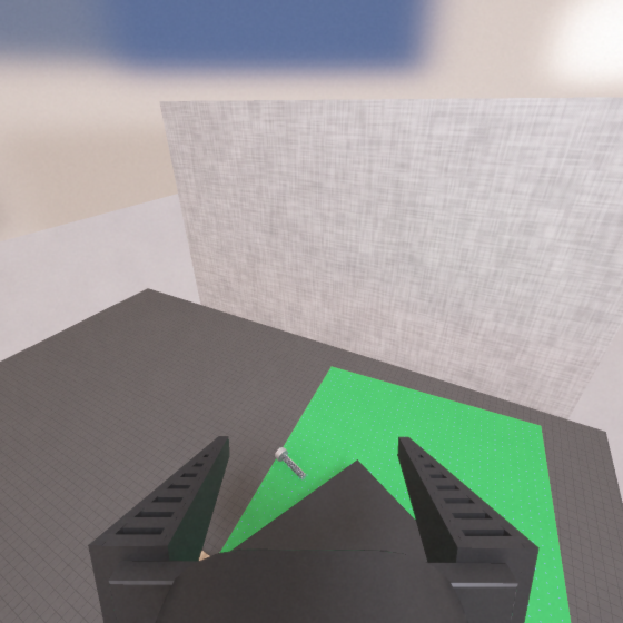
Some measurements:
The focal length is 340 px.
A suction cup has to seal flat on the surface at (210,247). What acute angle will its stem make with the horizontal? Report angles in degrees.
0°
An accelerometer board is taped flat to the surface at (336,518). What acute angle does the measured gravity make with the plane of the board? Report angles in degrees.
90°
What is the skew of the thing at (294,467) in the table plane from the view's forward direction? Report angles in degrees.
43°
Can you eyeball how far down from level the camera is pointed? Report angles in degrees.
32°
